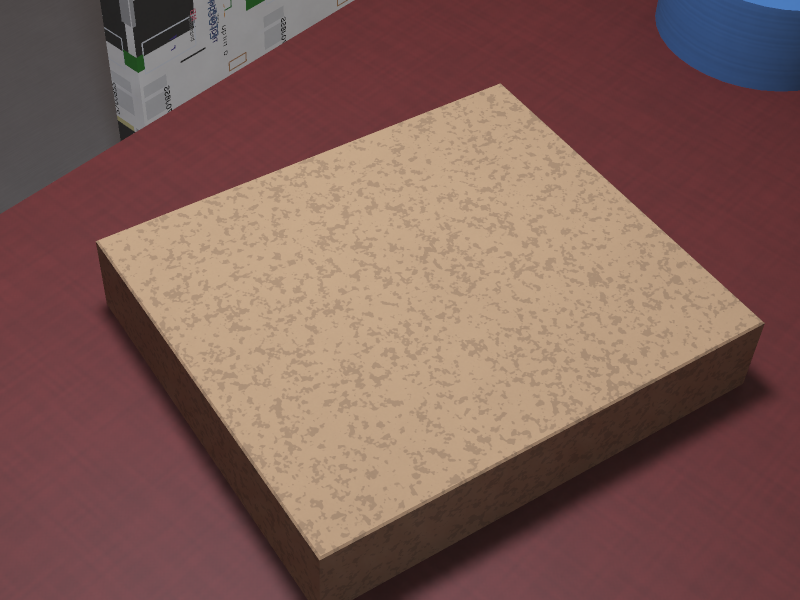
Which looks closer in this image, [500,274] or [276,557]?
[276,557]

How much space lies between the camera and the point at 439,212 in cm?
53.9

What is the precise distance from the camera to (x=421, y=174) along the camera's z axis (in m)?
0.56

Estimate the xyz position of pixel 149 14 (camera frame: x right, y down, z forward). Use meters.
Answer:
(-0.276, -0.315, 1.463)

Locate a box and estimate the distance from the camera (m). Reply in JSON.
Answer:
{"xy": [420, 334], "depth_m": 0.494}

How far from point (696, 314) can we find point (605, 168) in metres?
0.13

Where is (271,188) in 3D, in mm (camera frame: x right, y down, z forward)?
(-53, -46, 545)

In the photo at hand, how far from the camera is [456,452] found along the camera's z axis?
1.501 feet

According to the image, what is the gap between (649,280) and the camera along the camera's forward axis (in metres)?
0.52

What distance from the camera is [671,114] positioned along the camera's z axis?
0.65 metres

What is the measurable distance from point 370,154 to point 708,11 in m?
0.20

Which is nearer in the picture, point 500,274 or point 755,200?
point 500,274

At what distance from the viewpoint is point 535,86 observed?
66.0cm

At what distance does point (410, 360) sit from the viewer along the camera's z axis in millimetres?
485

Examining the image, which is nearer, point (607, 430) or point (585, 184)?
point (607, 430)

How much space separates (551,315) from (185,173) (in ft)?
0.65

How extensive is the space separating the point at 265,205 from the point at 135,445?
11.0cm

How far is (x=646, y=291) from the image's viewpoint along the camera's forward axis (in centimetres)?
51.4
